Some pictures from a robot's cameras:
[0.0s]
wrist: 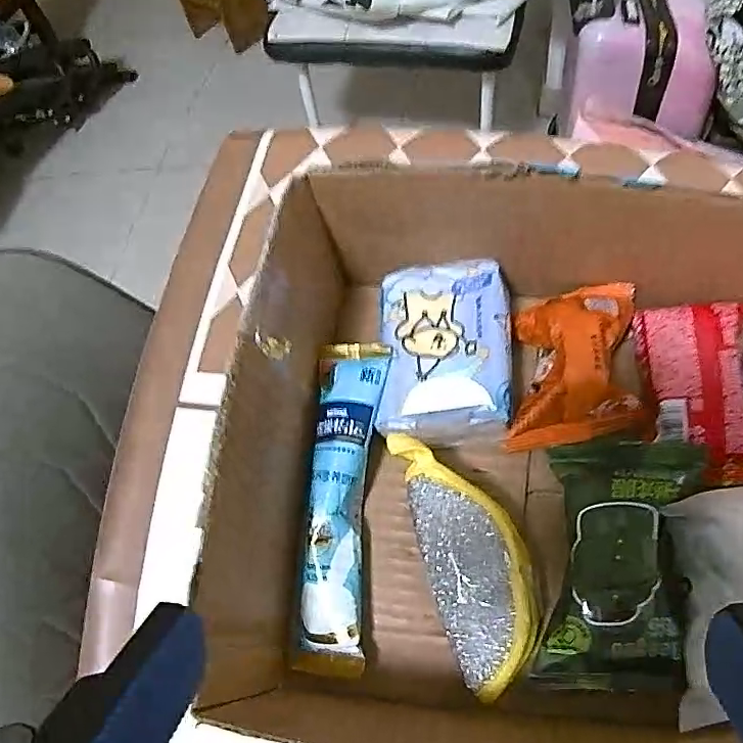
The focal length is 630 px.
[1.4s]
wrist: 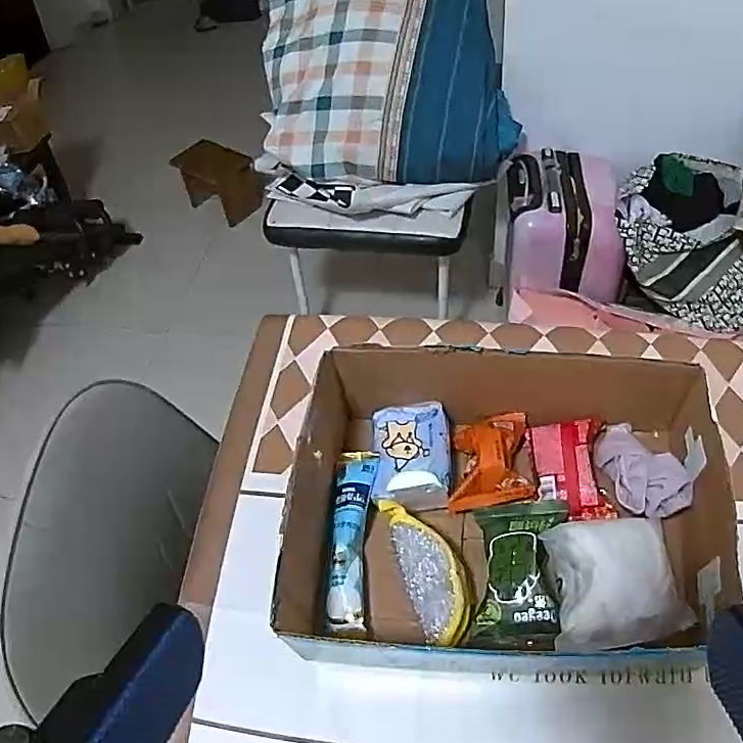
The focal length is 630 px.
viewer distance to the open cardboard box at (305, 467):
18 in
